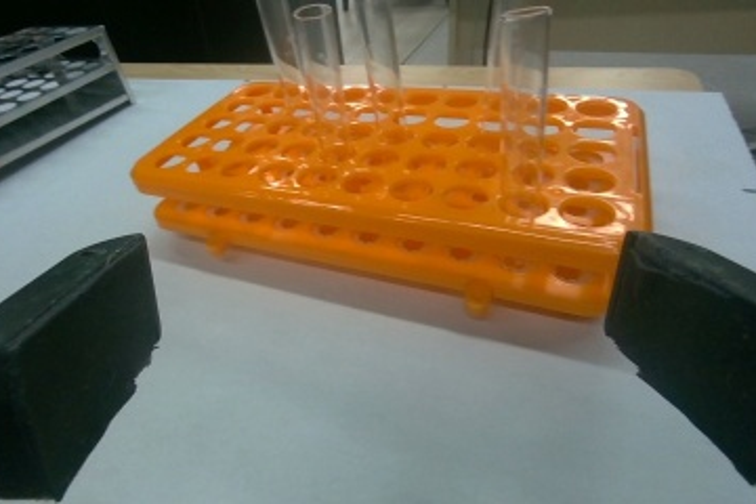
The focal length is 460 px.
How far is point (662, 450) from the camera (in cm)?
14.7
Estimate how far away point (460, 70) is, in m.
0.47
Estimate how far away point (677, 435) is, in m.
0.15
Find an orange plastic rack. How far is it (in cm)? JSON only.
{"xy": [406, 204], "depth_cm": 18.6}
